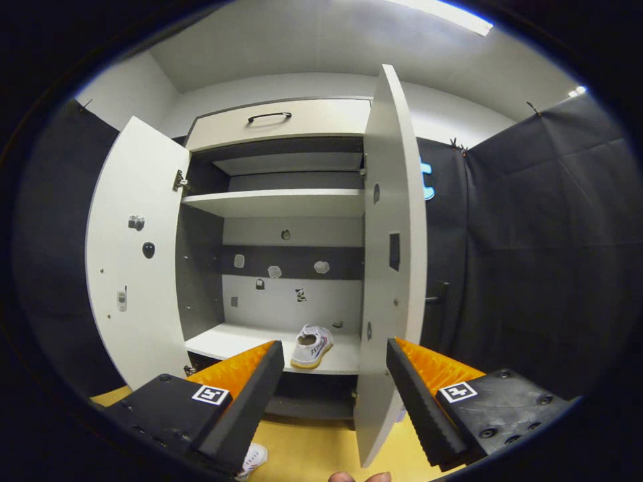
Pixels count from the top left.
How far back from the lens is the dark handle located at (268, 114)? 45.9 cm
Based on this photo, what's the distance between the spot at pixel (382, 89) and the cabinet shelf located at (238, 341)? 74.6 cm
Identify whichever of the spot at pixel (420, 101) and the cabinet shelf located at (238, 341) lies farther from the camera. the spot at pixel (420, 101)
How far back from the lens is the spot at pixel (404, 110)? 18.3 cm
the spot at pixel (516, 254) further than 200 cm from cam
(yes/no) no
